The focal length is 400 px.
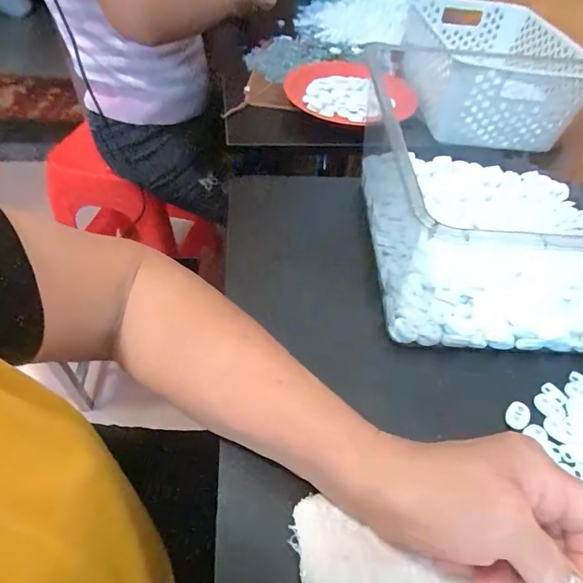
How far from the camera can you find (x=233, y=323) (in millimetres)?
276

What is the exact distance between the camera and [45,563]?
18.1cm

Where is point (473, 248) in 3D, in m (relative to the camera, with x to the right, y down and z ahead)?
(0.163, -0.039, 0.360)

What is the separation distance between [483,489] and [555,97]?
54.1 centimetres

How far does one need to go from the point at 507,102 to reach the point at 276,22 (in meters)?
0.550

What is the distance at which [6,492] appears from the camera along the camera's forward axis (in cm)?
17.7

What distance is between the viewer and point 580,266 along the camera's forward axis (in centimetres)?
38.4

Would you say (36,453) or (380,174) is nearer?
(36,453)

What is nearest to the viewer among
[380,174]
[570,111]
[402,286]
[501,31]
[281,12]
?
[402,286]

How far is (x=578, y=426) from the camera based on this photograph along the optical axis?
11.91 inches

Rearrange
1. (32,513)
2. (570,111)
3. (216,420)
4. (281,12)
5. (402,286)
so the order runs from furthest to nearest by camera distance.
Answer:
(281,12) > (570,111) > (402,286) > (216,420) > (32,513)

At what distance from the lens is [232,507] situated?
0.838 ft

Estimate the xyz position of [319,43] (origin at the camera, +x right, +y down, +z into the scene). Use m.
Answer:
(0.055, -0.493, 0.794)

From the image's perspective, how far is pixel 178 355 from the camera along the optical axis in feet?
0.847

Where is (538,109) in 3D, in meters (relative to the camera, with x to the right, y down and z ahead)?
(0.325, -0.239, 0.526)

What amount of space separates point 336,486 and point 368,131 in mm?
471

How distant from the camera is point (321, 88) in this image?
0.615 meters

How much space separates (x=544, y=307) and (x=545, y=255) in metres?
0.052

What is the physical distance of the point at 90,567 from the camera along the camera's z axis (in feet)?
0.680

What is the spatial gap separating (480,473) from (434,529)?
1.30 inches

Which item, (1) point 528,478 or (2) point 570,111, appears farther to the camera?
(2) point 570,111

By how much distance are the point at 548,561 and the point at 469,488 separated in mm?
50
